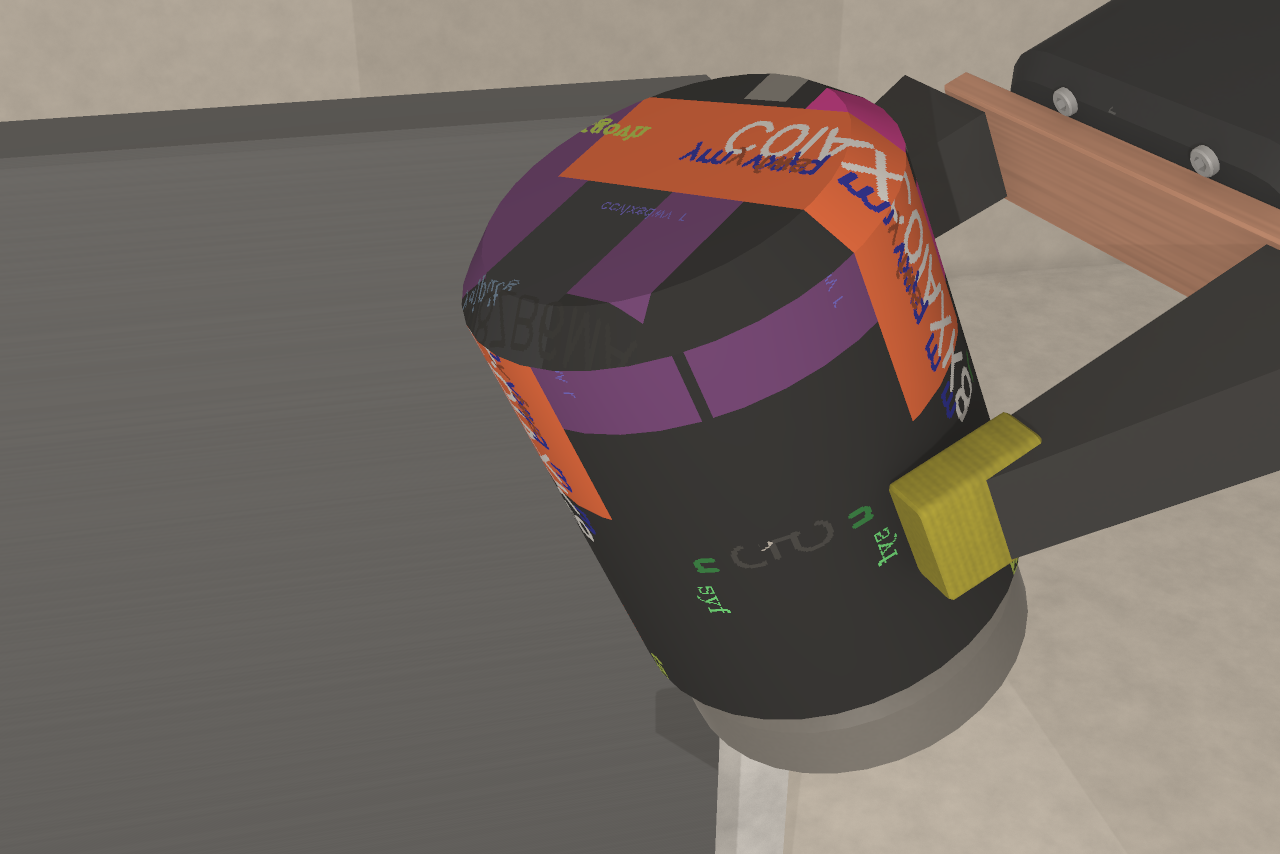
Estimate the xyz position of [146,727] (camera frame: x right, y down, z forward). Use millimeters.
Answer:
(-289, 176, 872)

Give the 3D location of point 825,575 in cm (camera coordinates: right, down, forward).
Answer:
(2.6, 2.1, 21.2)

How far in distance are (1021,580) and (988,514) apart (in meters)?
0.055

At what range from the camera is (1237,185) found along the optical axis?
8.82 inches

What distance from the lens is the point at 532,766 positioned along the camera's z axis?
956mm

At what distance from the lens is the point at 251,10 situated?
8.636 ft

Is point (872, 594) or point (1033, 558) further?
point (1033, 558)

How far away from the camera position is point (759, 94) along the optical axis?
8.64 inches

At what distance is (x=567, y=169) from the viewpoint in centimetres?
22.4

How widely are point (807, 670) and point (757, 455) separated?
43 mm

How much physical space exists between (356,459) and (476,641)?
0.149 metres

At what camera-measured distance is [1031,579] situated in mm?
2220

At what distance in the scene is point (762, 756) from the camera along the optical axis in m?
0.250

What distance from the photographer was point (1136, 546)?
7.530ft

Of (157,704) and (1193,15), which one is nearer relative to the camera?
(1193,15)

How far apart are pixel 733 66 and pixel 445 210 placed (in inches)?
86.00
